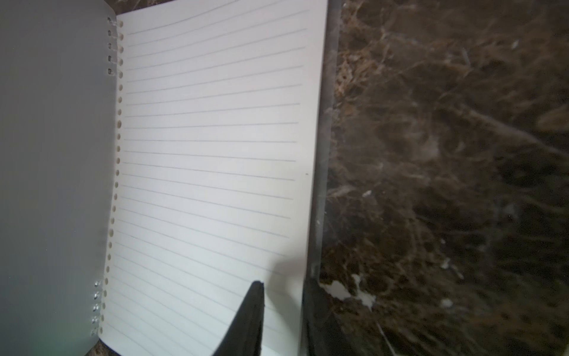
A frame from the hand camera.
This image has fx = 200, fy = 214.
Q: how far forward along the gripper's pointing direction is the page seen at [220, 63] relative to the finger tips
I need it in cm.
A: approximately 6.8 cm
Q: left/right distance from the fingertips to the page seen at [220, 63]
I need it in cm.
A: left by 3.8 cm
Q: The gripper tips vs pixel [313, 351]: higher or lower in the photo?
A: higher
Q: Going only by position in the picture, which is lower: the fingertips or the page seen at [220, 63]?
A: the fingertips
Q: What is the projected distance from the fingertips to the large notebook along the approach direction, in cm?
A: approximately 6.1 cm
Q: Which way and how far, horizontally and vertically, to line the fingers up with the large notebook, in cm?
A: left by 9.0 cm, up by 2.2 cm
